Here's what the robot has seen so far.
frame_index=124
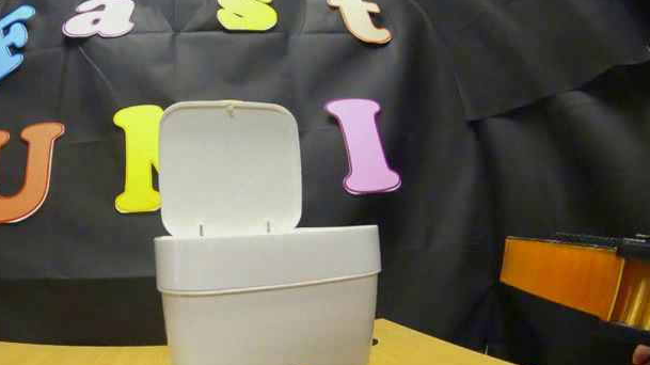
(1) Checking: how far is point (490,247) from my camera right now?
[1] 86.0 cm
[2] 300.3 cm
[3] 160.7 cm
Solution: 1
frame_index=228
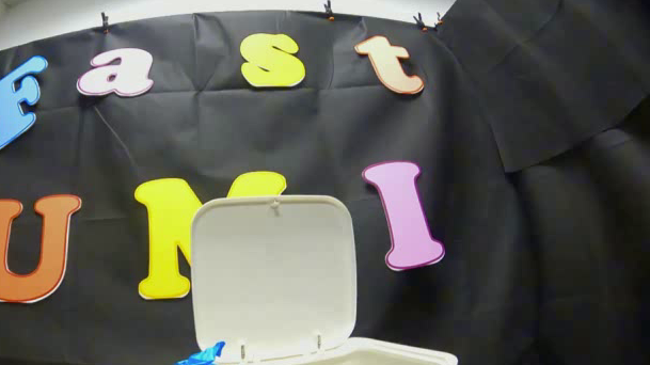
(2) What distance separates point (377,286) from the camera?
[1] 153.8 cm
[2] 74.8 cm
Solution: 2
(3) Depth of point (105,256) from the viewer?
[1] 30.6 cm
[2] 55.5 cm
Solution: 2
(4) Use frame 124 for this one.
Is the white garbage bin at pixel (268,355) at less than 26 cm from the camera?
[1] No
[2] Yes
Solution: 2
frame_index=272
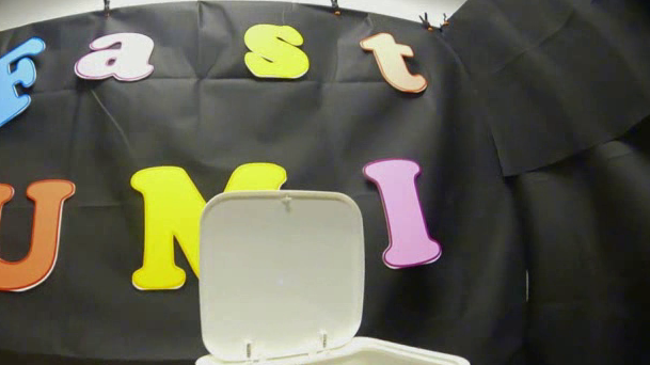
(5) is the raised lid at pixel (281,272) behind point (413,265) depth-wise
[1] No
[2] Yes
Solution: 1
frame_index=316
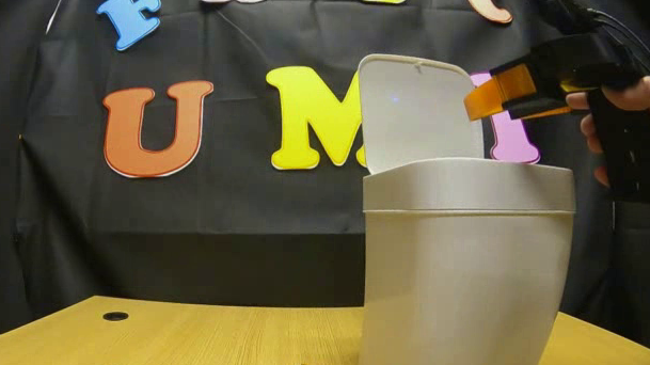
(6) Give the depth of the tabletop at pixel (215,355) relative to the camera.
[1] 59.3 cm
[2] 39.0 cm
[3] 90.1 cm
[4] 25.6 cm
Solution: 2
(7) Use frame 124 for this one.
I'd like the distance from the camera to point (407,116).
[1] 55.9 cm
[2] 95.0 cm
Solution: 2
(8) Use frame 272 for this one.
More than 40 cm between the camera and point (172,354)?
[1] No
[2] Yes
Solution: 2
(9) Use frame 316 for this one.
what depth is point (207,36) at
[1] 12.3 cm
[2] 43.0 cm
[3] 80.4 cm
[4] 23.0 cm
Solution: 3
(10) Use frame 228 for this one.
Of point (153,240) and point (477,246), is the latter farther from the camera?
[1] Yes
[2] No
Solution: 1
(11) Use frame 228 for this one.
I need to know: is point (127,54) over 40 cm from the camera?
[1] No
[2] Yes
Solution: 2
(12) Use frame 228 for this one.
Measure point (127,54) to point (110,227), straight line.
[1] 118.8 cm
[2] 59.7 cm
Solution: 2
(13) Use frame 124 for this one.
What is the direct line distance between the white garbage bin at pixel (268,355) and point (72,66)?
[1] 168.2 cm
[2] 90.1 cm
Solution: 2
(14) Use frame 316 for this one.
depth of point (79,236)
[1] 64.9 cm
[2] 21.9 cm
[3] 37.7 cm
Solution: 1
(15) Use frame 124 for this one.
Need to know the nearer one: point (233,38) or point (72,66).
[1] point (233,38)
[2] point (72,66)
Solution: 2
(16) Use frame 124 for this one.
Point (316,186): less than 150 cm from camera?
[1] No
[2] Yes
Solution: 2
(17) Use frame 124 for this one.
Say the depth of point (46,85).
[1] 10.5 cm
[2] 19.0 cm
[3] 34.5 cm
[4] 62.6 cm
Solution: 4
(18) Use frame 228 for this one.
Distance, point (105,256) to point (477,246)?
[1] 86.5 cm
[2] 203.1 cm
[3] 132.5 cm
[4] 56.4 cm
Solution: 1
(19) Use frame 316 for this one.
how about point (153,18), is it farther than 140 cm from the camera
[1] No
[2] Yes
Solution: 1
